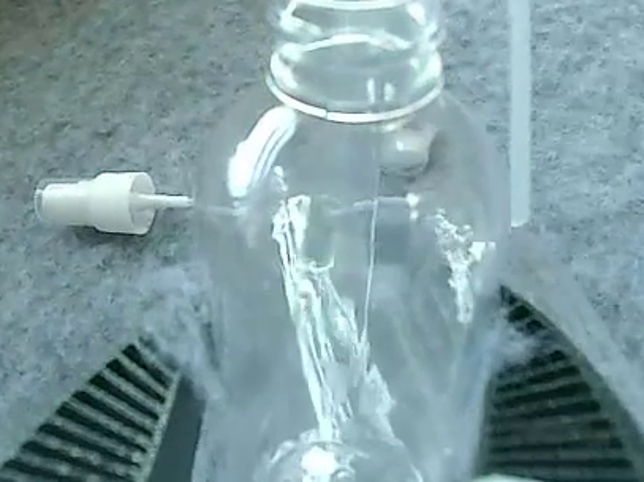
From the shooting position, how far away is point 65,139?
29.8 cm

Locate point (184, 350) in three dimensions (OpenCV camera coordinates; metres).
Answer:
(-0.022, 0.018, 0.116)

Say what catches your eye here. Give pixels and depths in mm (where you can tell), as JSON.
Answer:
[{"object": "clear bottle", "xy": [344, 237]}, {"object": "thin white tube", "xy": [515, 18], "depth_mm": 292}, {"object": "grey carpet", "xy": [67, 33], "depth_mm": 351}]

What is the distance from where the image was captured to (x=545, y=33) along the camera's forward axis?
0.283 metres

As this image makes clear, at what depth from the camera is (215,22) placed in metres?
0.333

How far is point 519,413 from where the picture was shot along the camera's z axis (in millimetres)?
99

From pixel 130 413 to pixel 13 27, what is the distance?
327 mm

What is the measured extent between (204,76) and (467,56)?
0.366 feet

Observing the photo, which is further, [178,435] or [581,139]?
[581,139]

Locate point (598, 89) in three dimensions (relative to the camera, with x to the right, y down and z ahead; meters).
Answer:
(0.097, -0.054, 0.258)

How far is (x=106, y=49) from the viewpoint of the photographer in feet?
1.103

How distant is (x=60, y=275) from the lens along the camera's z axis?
0.250 meters

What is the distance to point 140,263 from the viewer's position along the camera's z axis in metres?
0.247

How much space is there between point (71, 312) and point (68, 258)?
2.5 cm

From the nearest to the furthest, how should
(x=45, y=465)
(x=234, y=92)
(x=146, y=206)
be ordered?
1. (x=45, y=465)
2. (x=146, y=206)
3. (x=234, y=92)

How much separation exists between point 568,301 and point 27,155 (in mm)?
220

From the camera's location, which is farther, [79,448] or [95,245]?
[95,245]

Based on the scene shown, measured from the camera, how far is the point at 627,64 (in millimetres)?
263
